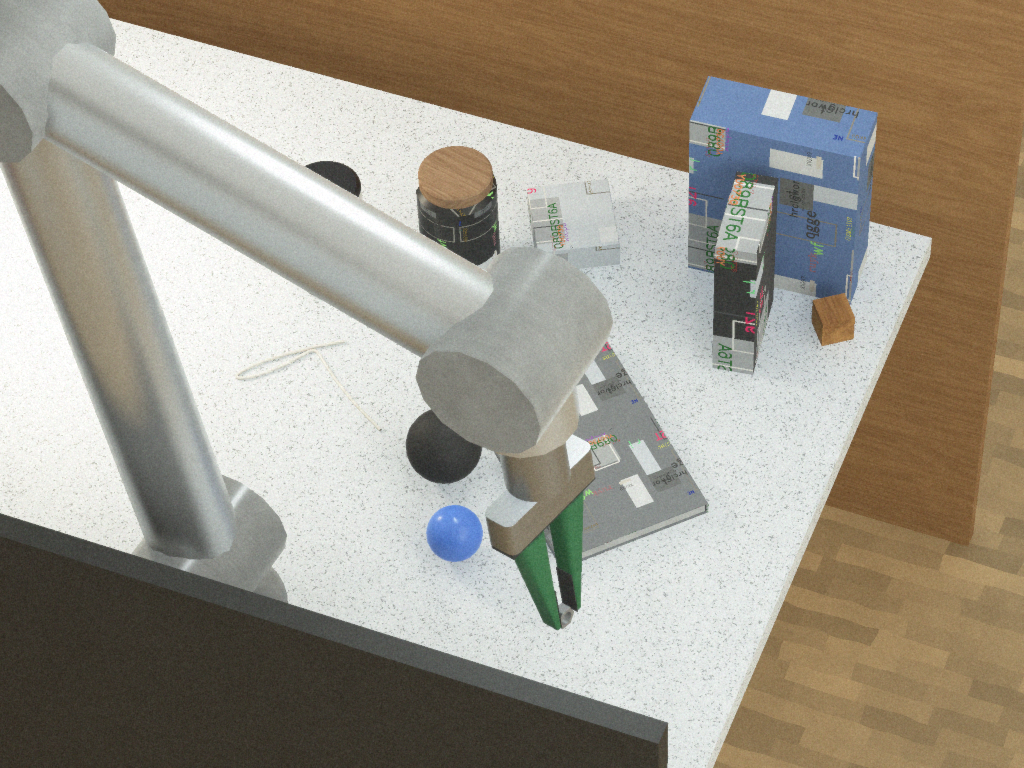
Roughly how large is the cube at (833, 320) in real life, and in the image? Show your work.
Physical span: about 4.1 cm
Endpoints: (828, 297), (838, 342)
Span in the image = sqrt((838 - 828)^2 + (342 - 297)^2) = 46 px
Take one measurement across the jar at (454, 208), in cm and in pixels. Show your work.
Physical span: about 7.0 cm
Endpoints: (418, 210), (497, 206)
Span in the image = sqrt((497 - 418)^2 + (210 - 206)^2) = 79 px
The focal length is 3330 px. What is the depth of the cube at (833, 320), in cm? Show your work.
Distance from the camera = focal length * physical span / span in the image = 3330 * 4.1 / 46 = 296.8 cm
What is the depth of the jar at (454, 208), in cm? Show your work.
Distance from the camera = focal length * physical span / span in the image = 3330 * 7.0 / 79 = 295.1 cm
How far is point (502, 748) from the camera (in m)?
2.53
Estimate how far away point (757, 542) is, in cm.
284.9
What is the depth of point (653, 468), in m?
2.89
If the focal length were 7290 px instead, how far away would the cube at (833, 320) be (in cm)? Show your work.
Distance from the camera = focal length * physical span / span in the image = 7290 * 4.1 / 46 = 649.8 cm
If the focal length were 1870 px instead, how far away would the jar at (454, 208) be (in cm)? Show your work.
Distance from the camera = focal length * physical span / span in the image = 1870 * 7.0 / 79 = 165.7 cm
